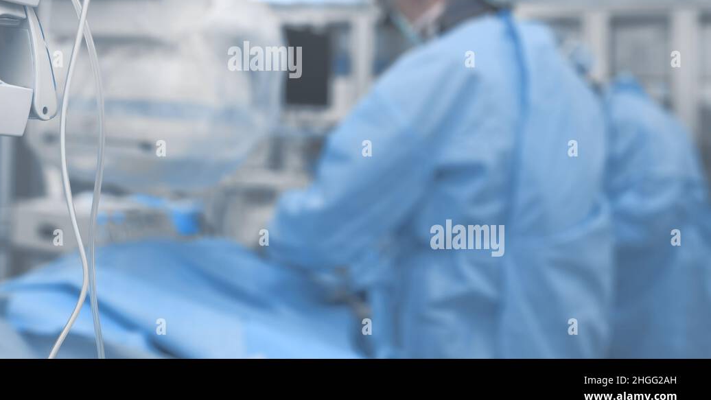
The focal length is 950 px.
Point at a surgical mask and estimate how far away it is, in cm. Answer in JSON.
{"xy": [420, 24], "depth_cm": 212.5}
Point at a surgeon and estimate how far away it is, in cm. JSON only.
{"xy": [461, 173], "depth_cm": 183.0}
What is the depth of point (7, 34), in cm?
113.7
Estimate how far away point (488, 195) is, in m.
1.82
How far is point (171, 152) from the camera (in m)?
1.50
